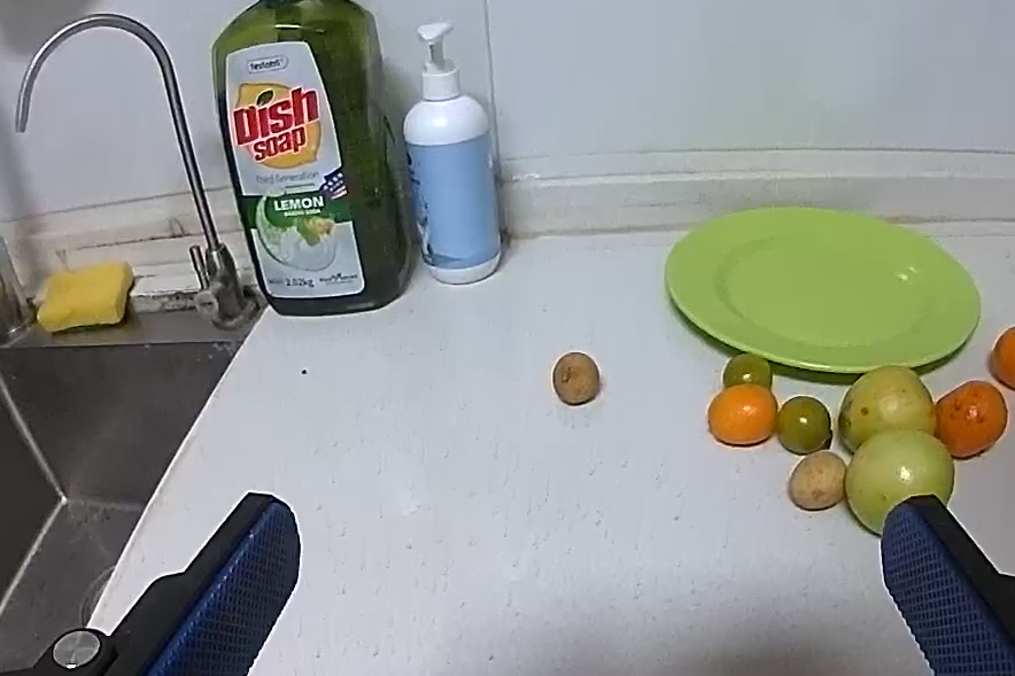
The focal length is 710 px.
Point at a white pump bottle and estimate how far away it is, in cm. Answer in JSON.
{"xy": [452, 181], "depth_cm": 47.4}
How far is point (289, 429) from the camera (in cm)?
38.0
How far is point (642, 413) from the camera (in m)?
0.385
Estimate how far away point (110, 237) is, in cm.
57.4
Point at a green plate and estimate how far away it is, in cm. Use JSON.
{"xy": [823, 290], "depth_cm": 48.0}
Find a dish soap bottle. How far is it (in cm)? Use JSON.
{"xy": [312, 164], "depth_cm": 42.7}
